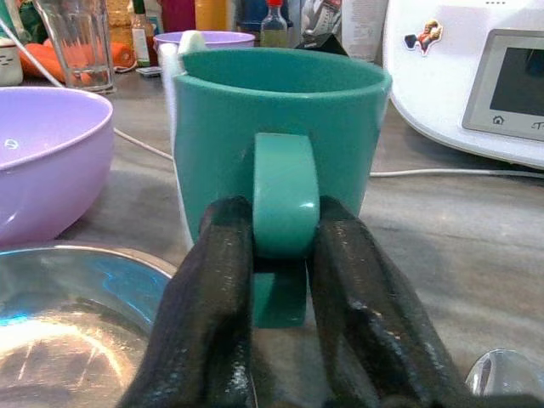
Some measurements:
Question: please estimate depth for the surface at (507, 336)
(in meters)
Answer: Approximately 0.14 meters.

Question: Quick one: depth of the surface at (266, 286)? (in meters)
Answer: Maybe 0.09 meters.

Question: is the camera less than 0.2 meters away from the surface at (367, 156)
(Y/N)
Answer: Y.

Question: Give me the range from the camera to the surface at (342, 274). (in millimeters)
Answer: The surface at (342, 274) sits about 64 millimeters away.

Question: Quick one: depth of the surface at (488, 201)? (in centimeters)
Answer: 23 centimeters.

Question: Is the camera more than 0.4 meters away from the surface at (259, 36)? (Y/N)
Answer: Y.

